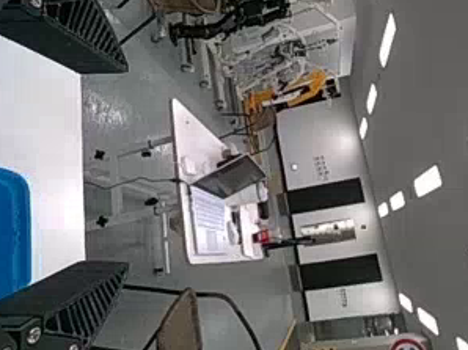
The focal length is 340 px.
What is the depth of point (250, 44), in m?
5.123
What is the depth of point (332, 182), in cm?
927.6
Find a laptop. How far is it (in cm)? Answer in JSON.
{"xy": [241, 173], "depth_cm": 133.8}
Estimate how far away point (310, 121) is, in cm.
932.2
